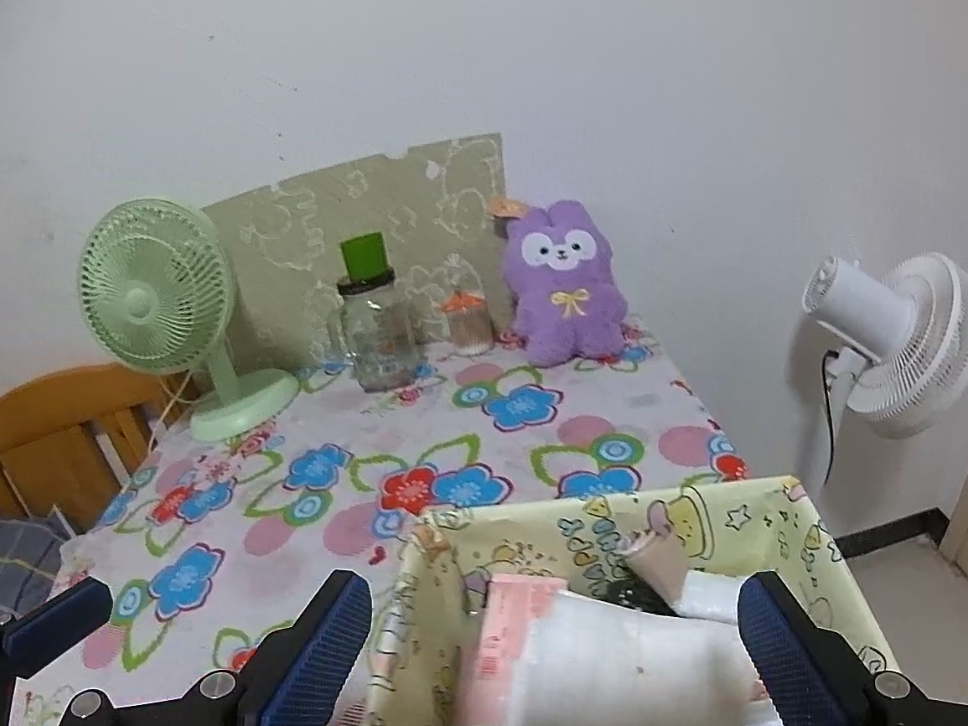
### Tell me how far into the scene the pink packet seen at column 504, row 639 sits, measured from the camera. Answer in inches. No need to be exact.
About 9 inches.

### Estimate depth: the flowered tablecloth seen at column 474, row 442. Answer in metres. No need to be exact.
About 0.49 metres.

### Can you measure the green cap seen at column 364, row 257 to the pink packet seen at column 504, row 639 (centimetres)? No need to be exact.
About 48 centimetres.

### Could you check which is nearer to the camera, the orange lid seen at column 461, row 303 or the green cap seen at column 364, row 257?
The green cap.

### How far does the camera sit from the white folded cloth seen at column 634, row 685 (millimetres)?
About 163 millimetres.

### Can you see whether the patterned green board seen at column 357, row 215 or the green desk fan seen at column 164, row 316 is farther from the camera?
The patterned green board.

